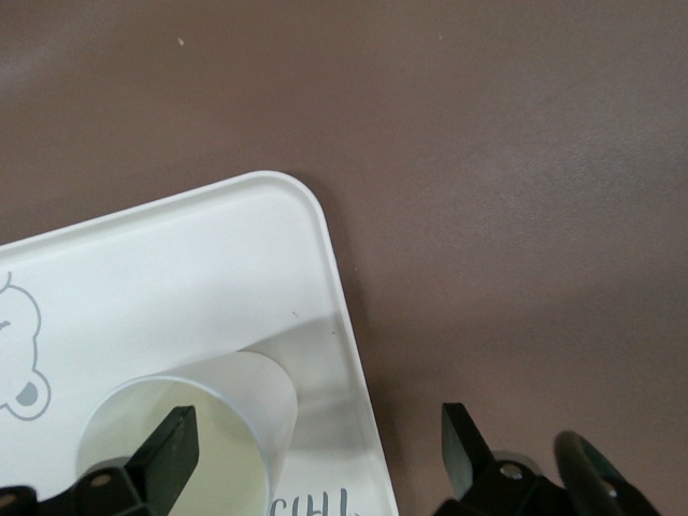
From the wrist cam's viewpoint, getting the tool on the tray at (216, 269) means going up.
The distance from the fingertips to the cup is 1.2 inches.
The forward offset of the tray from the gripper's fingertips along the gripper's pointing direction is 3.1 inches.
To center on the tray, the arm must translate left.
